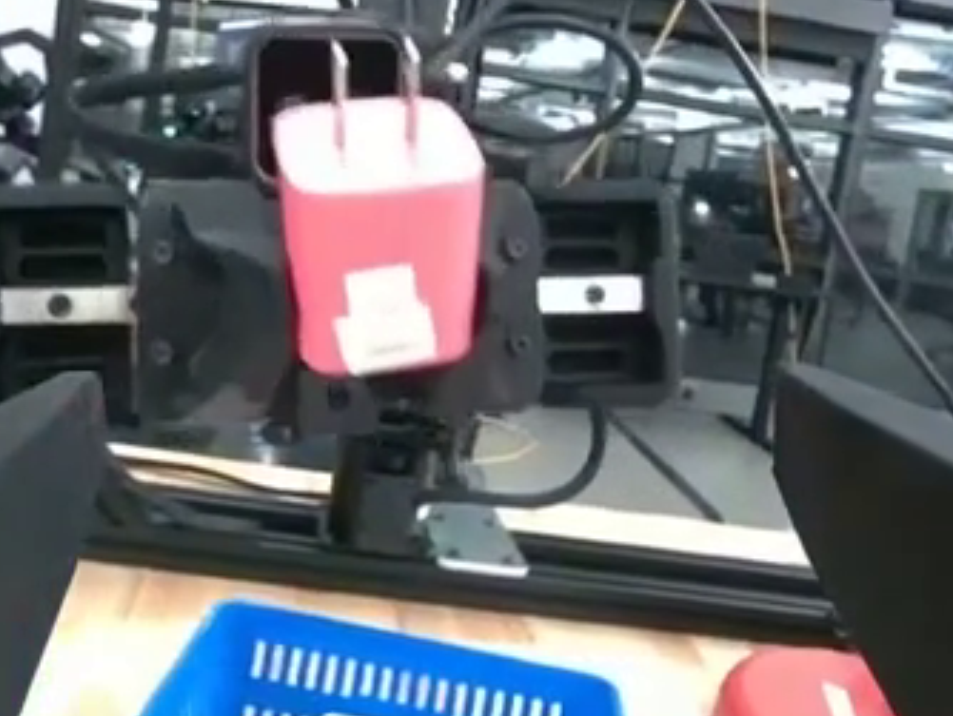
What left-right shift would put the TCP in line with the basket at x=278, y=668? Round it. 2 in to the left
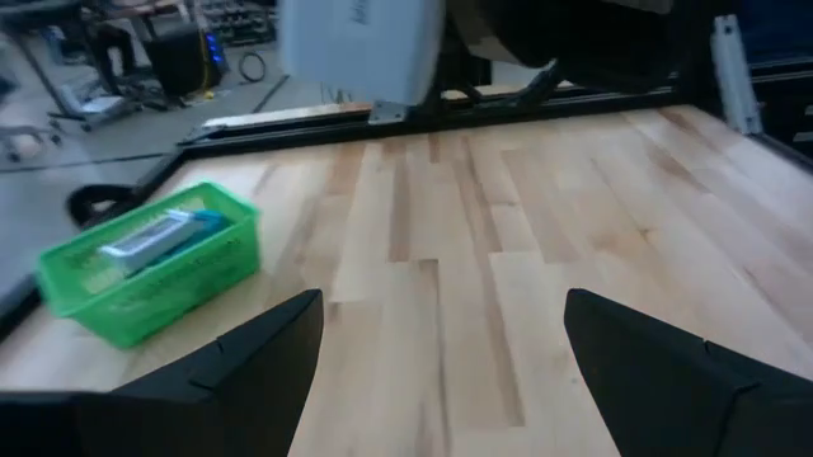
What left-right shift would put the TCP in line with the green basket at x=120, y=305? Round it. 9 in to the left
